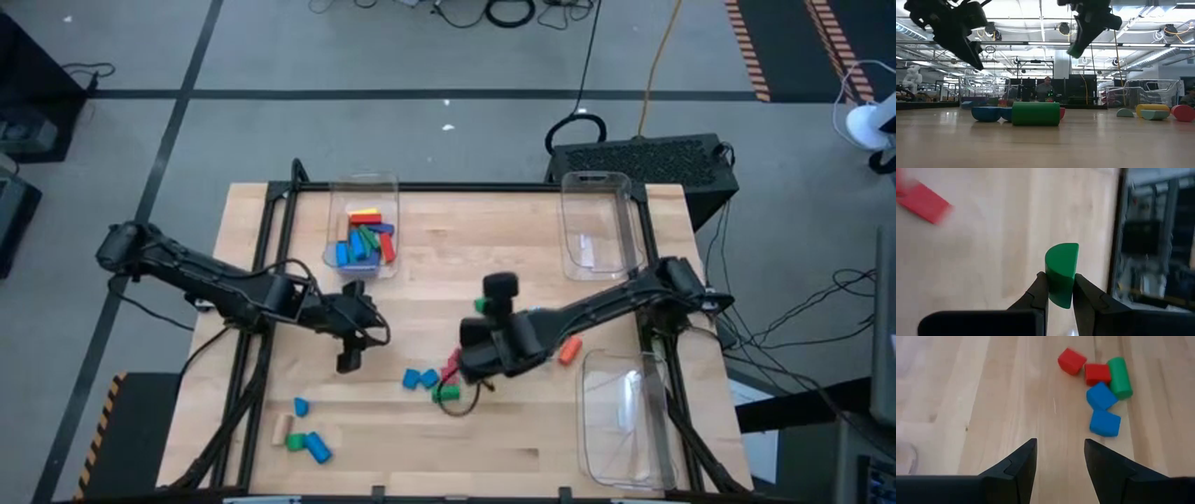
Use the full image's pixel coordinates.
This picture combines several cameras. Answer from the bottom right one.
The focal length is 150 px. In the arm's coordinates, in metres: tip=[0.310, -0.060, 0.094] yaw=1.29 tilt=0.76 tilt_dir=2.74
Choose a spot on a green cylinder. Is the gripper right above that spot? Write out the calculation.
Green cylinder: pixel (1120, 377)
Where the gripper would land: (1046, 465)
Offset right in the picture ≈ 0.107 m
Offset up in the picture ≈ 0.121 m
Picture right, in the arm's axes = (cos(yaw), sin(yaw)) = (cos(1.29), sin(1.29)) = (0.277, 0.961)
Picture up, in the arm's axes = (-sin(yaw), cos(yaw)) = (-0.961, 0.277)
Move = offset right · picture right + offset up · picture up = 0.107 · (0.277, 0.961) + 0.121 · (-0.961, 0.277) = (-0.087, 0.136) m
Target = tip + move = (0.310, -0.060) + (-0.087, 0.136) = (0.223, 0.076) m
Length of the move = √((-0.087)² + 0.136²) = 0.161 m
Lined up (within 0.02 m)? 0.161 ≥ 0.02, so no
